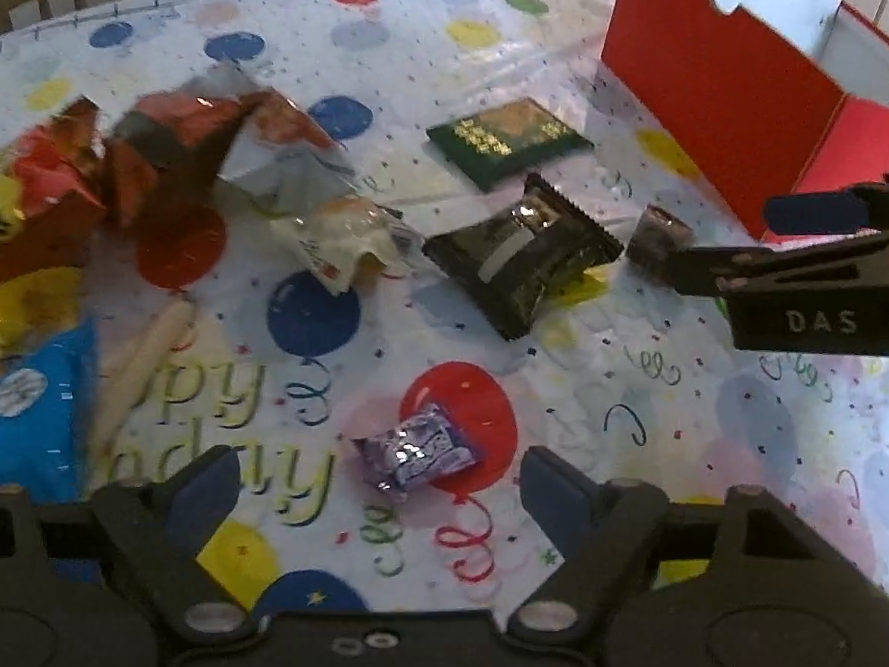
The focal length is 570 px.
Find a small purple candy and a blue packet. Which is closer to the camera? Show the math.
Small purple candy: at (417, 457), depth ≈ 18.2 cm
Blue packet: at (17, 414), depth ≈ 14.8 cm
Comparison: 14.8 < 18.2
Closer to the camera: blue packet
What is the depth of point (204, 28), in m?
0.38
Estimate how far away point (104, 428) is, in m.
0.19
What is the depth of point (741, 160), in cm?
26.6
